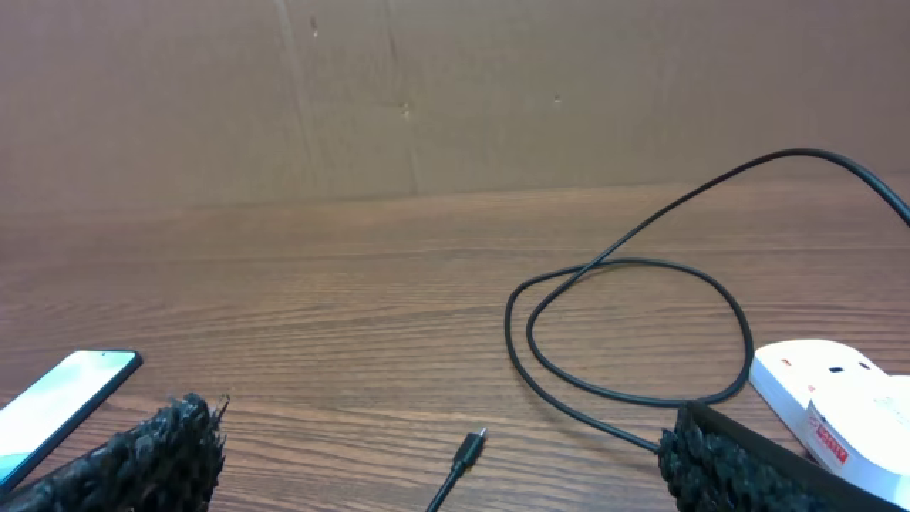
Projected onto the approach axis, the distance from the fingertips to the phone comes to 20 cm.
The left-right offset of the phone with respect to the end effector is 31 cm to the left.
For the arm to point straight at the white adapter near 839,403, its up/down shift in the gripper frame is 10 cm down.
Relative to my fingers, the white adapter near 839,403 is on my right.
